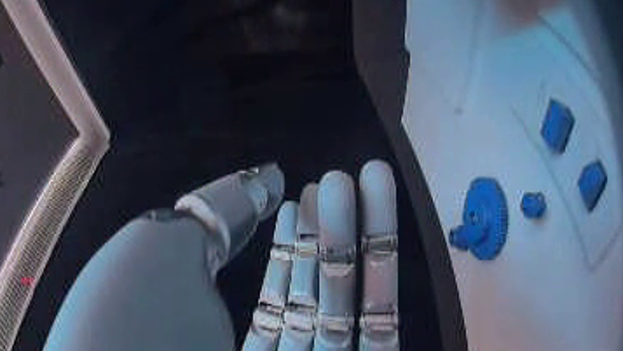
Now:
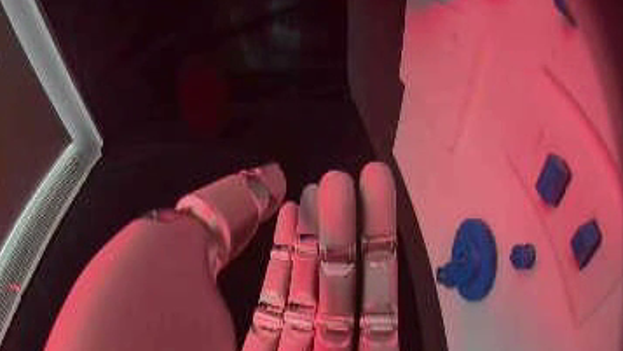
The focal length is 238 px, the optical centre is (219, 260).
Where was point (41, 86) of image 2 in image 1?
[46, 83]
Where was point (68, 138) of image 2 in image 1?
[76, 133]
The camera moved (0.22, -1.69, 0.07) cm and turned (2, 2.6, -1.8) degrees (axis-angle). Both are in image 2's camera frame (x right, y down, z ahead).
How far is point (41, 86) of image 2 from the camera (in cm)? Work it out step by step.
In image 1: (46, 83)
Lens distortion: too large to triangulate
Depth by eye ~ 122.3 cm
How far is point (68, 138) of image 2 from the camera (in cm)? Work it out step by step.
In image 1: (76, 133)
Lens distortion: too large to triangulate
Depth by eye ~ 140.9 cm
